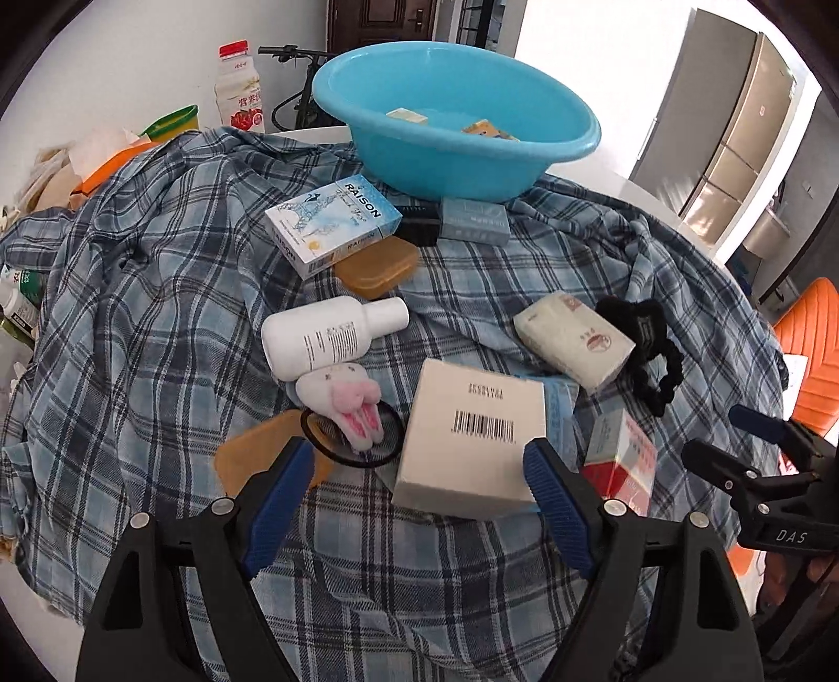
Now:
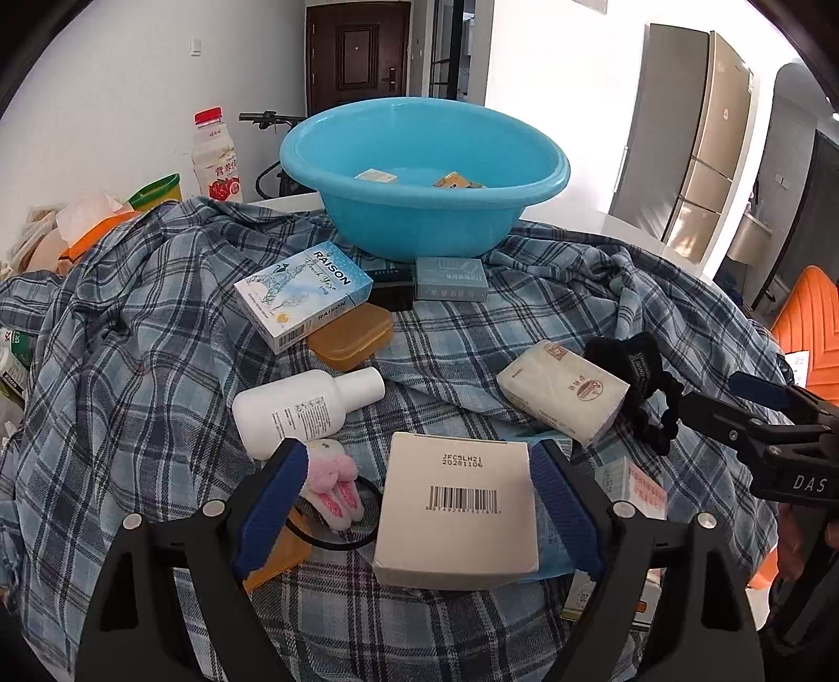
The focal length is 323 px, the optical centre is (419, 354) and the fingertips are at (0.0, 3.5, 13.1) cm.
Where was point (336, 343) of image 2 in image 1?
[363, 273]
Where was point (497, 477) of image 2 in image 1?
[515, 410]
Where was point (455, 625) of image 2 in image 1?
[460, 549]
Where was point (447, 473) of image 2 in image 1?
[471, 400]
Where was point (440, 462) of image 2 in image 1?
[466, 390]
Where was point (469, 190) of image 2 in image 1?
[498, 140]
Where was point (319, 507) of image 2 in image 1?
[344, 427]
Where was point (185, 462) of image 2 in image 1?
[209, 385]
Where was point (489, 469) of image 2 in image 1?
[509, 402]
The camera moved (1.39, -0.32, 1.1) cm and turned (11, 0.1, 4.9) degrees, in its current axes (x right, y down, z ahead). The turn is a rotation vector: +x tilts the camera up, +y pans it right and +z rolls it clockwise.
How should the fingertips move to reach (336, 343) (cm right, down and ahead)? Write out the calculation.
In image 1: (363, 273)
Lens distortion: small
Without the rotation = (363, 273) rotated by (-11, -0.1, -4.9) degrees = (360, 341)
Shift in x = 360 − 336 = 24 px
Pixels from centre = 360 − 419 = -59 px
Depth = (focal length × move right − pixels from centre × move ahead) / shift = (323 × 1.39 − (-59) × 1.1) / 24 = (448.97 − (-64.9)) / 24 = 513.87 / 24 = 21.4 cm
Right of the camera = (x − centre x) × depth / focal length = (336 − 419) × 21.4 / 323 = -5.5 cm
Down from the camera = (y − centre y) × depth / focal length = (343 − 354) × 21.4 / 323 = -0.7 cm
From the fingertips = (right, down, depth) − fingertips = (-5.5, -0.7, 21.4) − (0.0, 3.5, 13.1) = (-5.5, -4.2, 8.3) cm
Between the fingers? no
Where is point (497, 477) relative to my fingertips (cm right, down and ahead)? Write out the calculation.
In image 1: (515, 410)
Lens distortion: small
Without the rotation = (515, 410) rotated by (-11, -0.1, -4.9) degrees = (527, 468)
Shift in x = 527 − 497 = 30 px
Pixels from centre = 527 − 419 = 108 px
Depth = (focal length × move right − pixels from centre × move ahead) / shift = (323 × 1.39 − 108 × 1.1) / 30 = (448.97 − 118.8) / 30 = 330.17 / 30 = 11.0 cm
Right of the camera ≈ 2.9 cm
Down from the camera ≈ 4.5 cm
From the fingertips = (right, down, depth) − fingertips = (2.9, 4.5, 11.0) − (0.0, 3.5, 13.1) = (2.9, 1.0, -2.1) cm
Between the fingers? maybe
